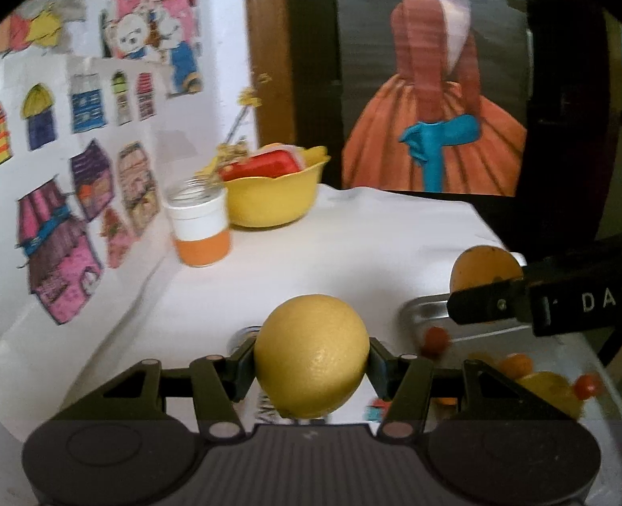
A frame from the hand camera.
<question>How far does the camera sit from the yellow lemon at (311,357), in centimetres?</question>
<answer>The depth is 11.1 centimetres.</answer>
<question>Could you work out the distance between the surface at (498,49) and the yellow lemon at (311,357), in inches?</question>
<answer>roughly 37.9 inches</answer>
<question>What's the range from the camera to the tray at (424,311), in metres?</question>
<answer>I'd estimate 0.281 metres.</answer>
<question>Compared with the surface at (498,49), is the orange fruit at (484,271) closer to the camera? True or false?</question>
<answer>True.</answer>
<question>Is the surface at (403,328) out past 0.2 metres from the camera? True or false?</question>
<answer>True.</answer>
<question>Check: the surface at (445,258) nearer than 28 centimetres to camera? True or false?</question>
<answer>False.</answer>
